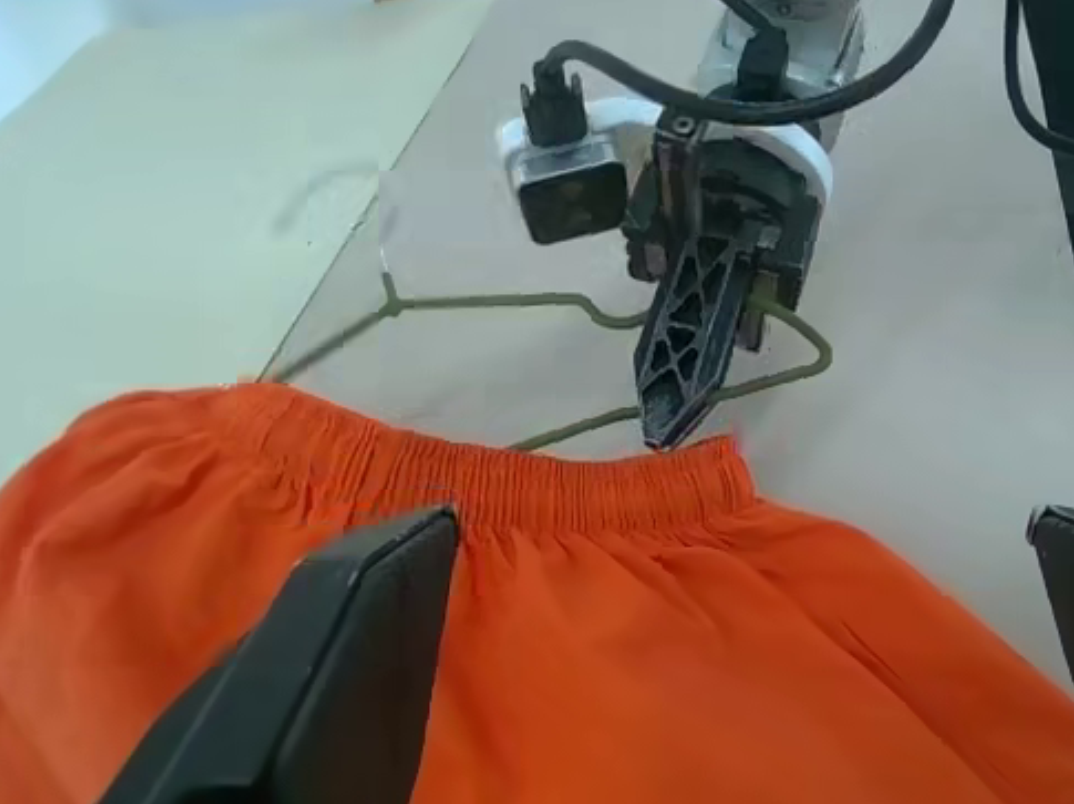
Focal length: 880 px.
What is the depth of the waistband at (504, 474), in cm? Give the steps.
Actual span ≈ 21.3 cm
Edges: (235, 443), (751, 504)
Apparent span = √((751 - 235)² + (504 - 443)²) = 520 px
Depth = focal length · actual span / apparent span = 880 · 21.3 / 520 = 36.0 cm
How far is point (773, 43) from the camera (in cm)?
30.0
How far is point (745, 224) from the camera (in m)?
0.303
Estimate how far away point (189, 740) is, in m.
0.062
